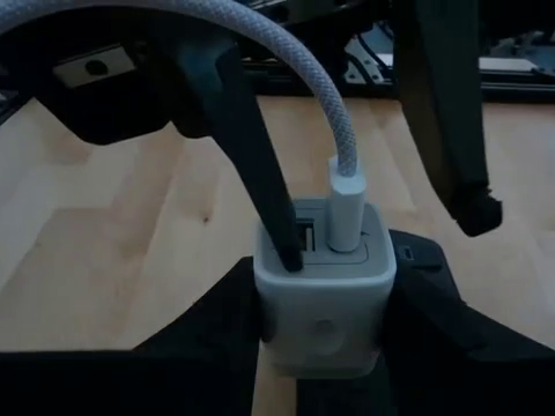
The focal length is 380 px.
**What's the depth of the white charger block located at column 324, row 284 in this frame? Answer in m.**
About 0.081 metres from the camera.

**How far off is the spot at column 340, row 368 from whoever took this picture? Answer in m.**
Around 0.096 metres.

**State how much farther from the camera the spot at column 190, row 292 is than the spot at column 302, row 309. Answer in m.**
The spot at column 190, row 292 is 0.164 metres farther back.

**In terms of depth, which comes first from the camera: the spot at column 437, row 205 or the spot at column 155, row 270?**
I'd say the spot at column 155, row 270.

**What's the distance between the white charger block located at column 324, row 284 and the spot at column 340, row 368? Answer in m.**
That's roughly 0.029 metres.

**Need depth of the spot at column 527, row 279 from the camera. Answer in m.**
Looks like 0.267 metres.

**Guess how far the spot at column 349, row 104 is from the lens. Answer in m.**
Maybe 0.480 metres.

